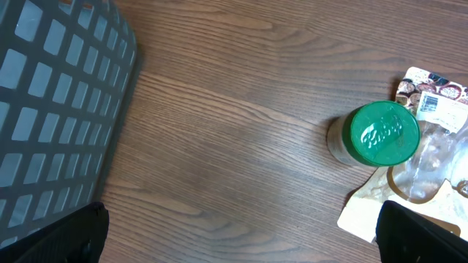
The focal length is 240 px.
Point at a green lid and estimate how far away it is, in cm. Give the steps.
Pixel: (381, 127)
Edges: (380, 101), (380, 166)
Size in the image = 166 - 101 = 65 px
True size ≈ 6.3 cm
Depth = focal length · true size / size in the image = 240 · 6.3 / 65 = 23.3 cm
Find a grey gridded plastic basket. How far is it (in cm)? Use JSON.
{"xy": [70, 59], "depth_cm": 20.4}
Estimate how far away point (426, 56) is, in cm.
31.8
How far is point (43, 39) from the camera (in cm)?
17.4
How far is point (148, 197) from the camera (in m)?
0.331
